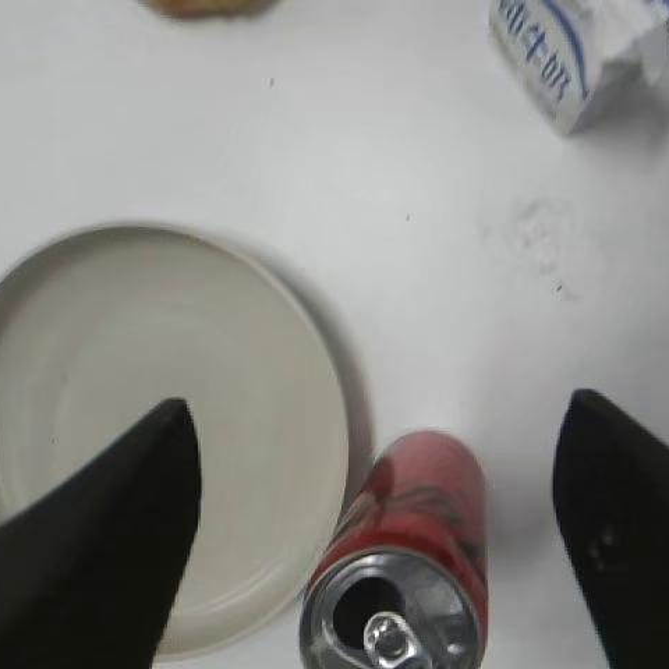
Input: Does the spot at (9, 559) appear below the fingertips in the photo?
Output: yes
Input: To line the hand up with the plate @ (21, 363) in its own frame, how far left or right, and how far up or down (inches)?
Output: left: 7.1 in, then down: 3.8 in
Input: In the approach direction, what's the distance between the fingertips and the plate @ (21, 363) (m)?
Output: 0.214 m
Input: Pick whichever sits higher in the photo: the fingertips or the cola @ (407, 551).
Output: the fingertips
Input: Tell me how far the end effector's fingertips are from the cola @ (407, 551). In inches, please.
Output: 3.2 in
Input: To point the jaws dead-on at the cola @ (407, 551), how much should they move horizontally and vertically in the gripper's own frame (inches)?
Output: right: 0.3 in, then down: 2.6 in
